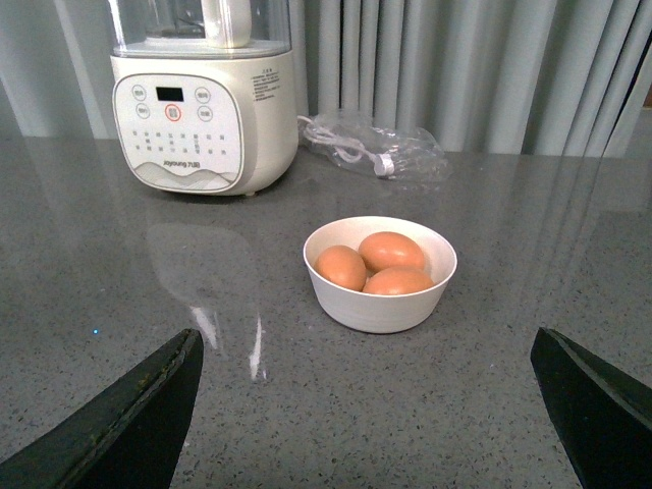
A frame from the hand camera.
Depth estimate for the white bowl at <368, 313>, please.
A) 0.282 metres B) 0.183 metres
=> A)
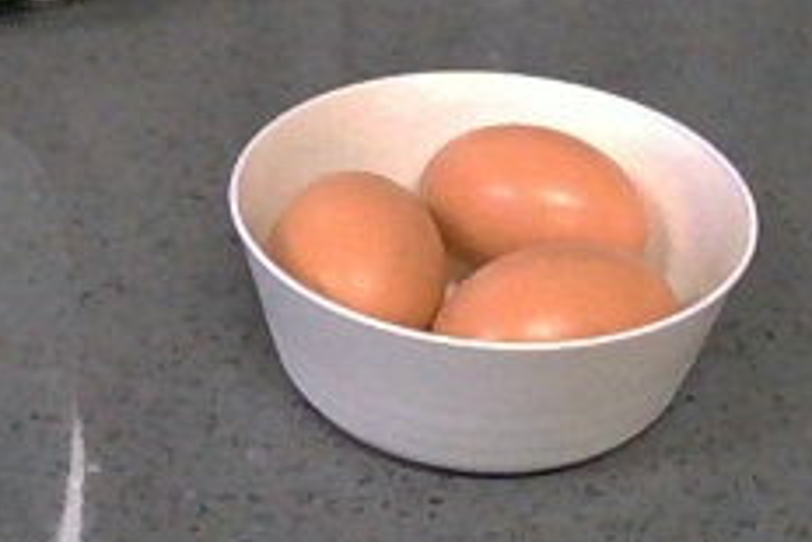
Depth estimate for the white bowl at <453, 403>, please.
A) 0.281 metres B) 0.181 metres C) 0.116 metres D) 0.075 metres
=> A)
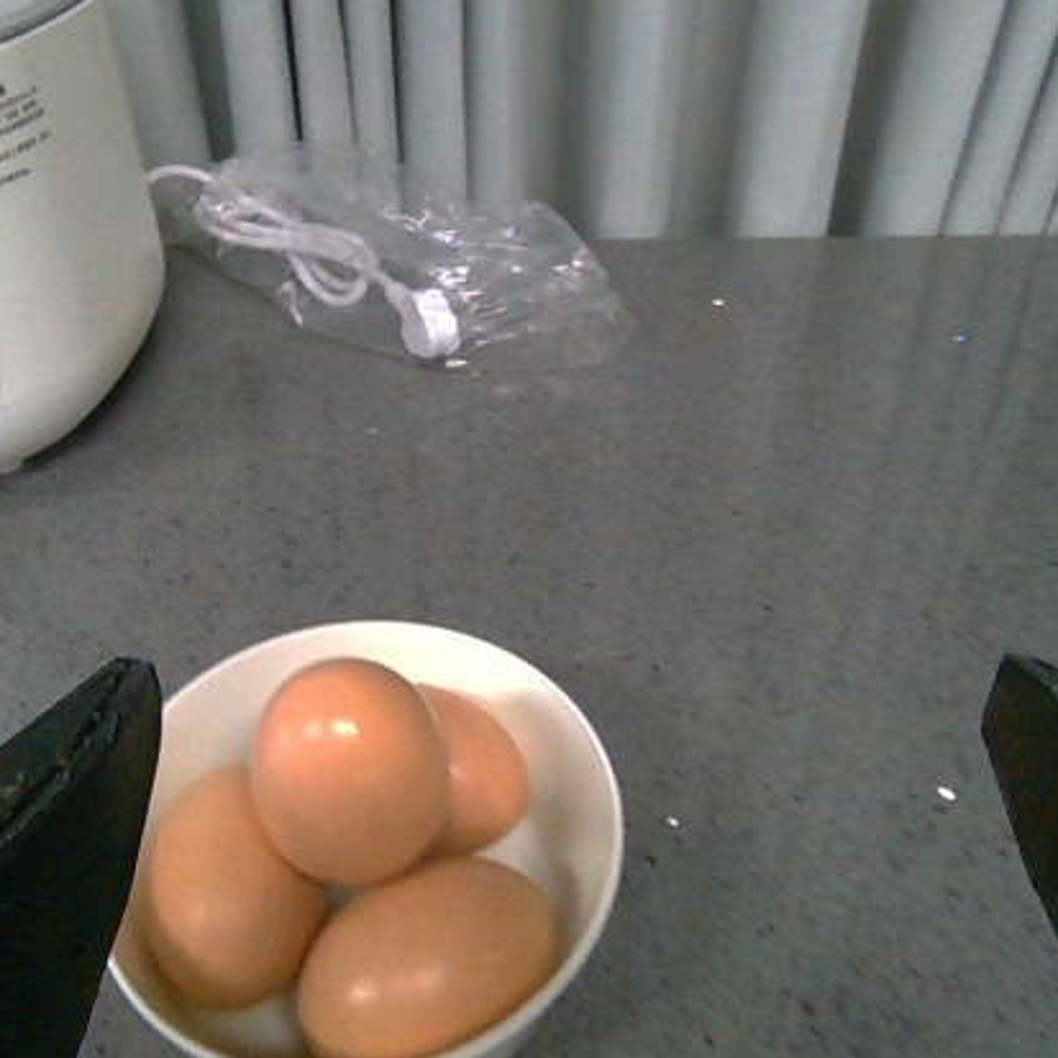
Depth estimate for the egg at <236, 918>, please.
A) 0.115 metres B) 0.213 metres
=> B)
